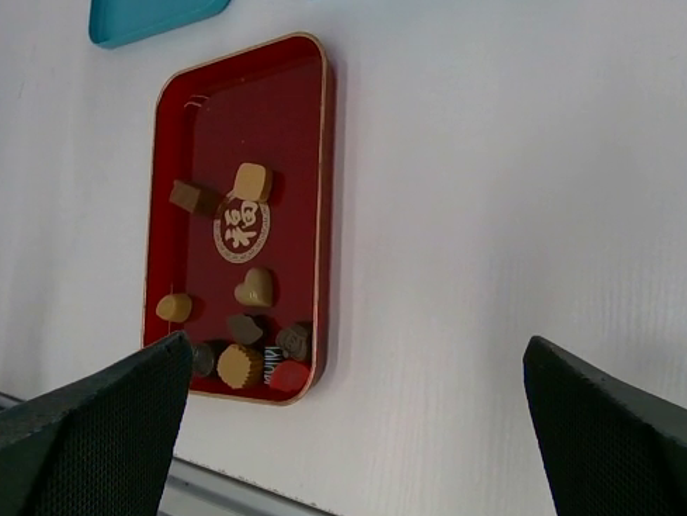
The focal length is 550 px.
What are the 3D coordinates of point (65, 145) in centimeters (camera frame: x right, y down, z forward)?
(-27.5, -11.1, 55.7)

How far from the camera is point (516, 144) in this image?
0.950ft

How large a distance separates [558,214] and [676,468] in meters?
0.214

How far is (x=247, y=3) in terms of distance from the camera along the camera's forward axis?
1.390ft

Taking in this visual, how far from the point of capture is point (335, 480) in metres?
0.332

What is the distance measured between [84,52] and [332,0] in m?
0.305

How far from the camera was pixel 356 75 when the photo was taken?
0.357 m

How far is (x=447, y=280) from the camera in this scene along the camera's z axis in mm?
304

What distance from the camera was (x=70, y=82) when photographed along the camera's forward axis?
562 millimetres

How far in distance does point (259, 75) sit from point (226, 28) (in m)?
0.061

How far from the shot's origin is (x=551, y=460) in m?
0.124

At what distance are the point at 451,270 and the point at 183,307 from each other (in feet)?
0.699

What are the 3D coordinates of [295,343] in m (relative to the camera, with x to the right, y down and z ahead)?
(-0.029, 0.053, 0.338)

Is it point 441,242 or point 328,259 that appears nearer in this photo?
point 441,242

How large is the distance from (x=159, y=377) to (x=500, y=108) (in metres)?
0.239

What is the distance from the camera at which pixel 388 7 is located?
0.348 m

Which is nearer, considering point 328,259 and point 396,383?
point 396,383

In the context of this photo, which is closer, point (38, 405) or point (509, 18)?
point (38, 405)

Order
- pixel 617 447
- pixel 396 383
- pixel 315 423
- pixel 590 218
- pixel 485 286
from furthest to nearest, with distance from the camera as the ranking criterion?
pixel 315 423 → pixel 396 383 → pixel 485 286 → pixel 590 218 → pixel 617 447

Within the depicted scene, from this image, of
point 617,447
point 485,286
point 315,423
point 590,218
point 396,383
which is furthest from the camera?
point 315,423

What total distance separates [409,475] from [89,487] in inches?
9.39

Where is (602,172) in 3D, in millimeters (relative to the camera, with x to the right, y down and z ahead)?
(126, -42, 263)

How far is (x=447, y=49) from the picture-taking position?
320mm
